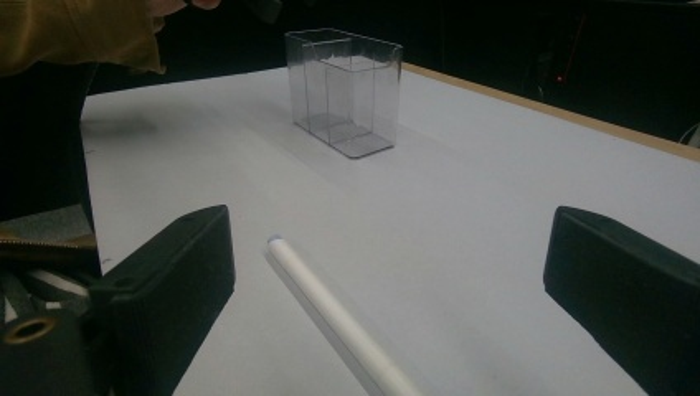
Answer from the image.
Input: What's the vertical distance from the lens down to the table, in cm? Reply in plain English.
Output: The camera is at 16.5 centimetres.
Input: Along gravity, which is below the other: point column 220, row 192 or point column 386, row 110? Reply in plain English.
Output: Point column 220, row 192 is lower.
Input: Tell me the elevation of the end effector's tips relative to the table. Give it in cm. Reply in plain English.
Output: The tips are 9.8 centimetres up.
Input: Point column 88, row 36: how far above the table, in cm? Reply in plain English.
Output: Its height is 10.7 centimetres.
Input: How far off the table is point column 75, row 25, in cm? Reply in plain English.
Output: It's 11.7 centimetres up.
